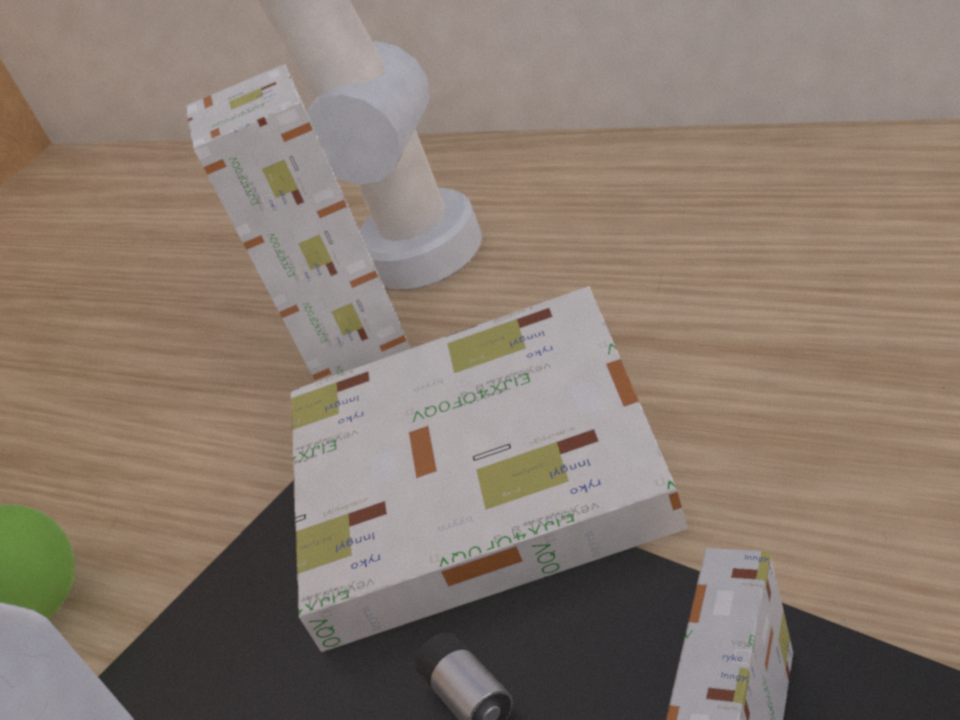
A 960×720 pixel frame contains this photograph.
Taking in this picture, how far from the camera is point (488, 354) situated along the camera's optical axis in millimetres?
731

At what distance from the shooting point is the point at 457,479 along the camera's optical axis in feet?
2.138

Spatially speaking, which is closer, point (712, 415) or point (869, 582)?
point (869, 582)

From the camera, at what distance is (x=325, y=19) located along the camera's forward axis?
0.769 meters

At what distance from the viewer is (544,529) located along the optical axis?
0.602 m

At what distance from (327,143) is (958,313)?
16.96 inches

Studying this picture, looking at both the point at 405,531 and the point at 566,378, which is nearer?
the point at 405,531

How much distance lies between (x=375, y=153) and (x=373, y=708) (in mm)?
391

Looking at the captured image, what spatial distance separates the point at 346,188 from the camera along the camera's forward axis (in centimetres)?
104.1

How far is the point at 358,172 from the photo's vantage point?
0.823 m

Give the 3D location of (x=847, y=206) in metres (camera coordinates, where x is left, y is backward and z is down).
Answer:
(-0.253, -0.794, -0.106)

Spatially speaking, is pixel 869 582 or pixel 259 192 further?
pixel 259 192

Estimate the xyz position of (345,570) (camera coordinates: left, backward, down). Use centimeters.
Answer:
(7.3, -62.4, 11.4)

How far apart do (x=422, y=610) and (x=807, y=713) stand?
20.8cm

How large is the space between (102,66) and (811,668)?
3.257ft

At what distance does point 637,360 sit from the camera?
737mm

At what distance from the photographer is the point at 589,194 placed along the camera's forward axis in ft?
2.977
